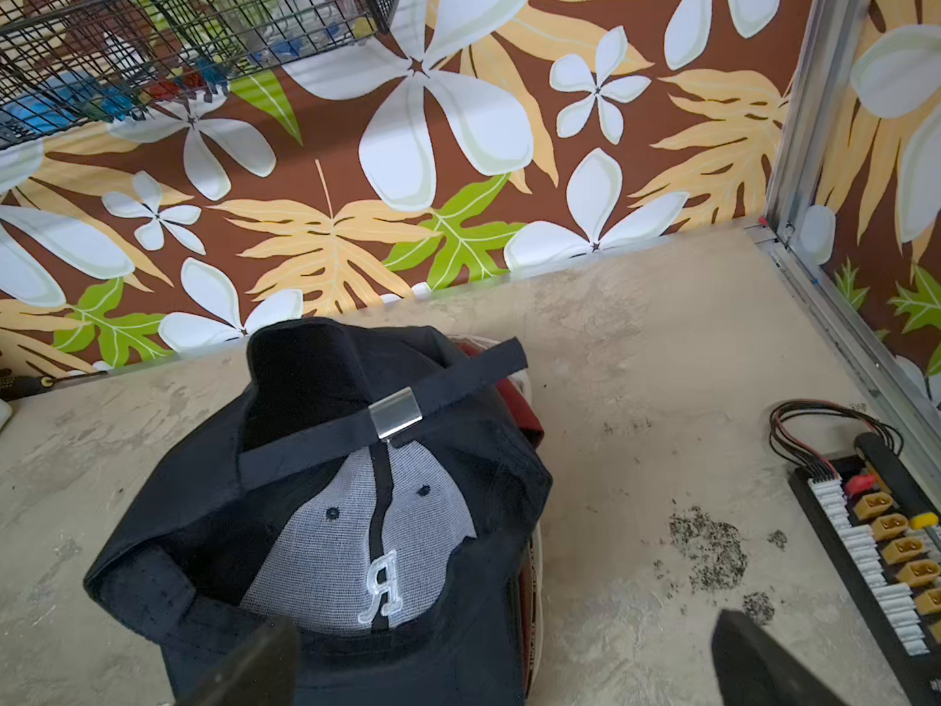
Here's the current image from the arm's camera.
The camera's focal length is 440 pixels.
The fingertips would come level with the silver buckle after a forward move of 100 mm.
